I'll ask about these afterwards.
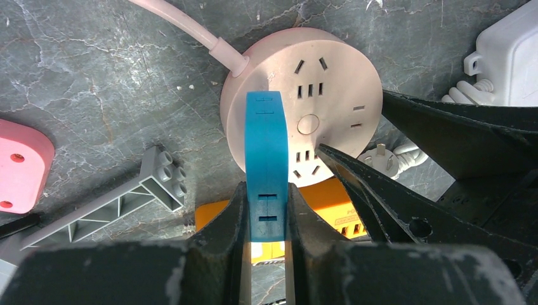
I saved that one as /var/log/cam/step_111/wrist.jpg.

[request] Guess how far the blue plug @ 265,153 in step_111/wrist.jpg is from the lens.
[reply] approximately 10.1 centimeters
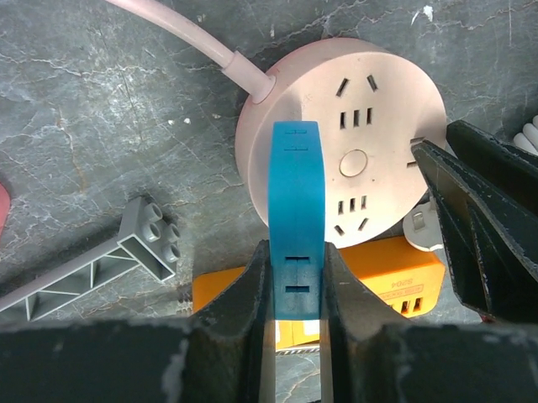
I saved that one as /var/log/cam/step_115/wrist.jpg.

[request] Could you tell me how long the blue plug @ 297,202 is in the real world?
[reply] approximately 6.8 centimeters
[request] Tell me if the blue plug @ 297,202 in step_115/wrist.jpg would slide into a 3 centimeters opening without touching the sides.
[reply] yes
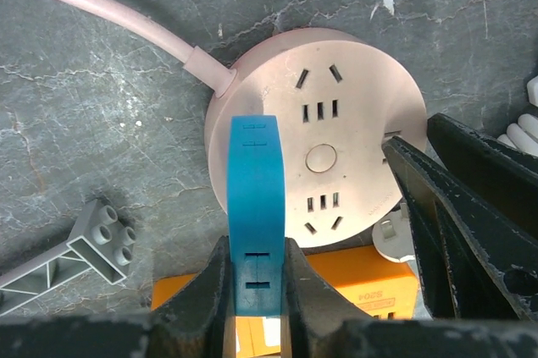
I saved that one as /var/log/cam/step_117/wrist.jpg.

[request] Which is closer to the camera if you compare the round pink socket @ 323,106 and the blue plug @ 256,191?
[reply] the blue plug
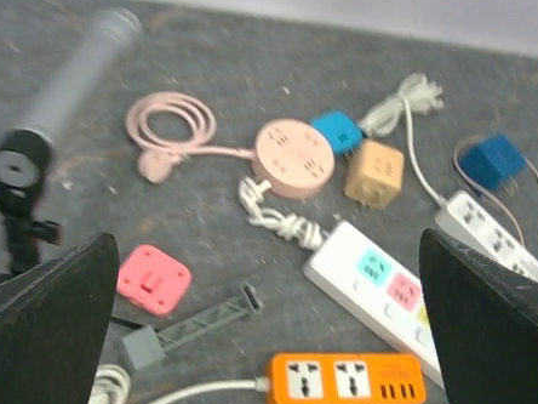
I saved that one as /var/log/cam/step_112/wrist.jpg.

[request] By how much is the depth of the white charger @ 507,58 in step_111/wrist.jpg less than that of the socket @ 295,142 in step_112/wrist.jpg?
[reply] 47.5 centimeters
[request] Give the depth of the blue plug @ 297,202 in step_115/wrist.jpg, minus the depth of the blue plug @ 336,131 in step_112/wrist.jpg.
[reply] -60.1 centimeters
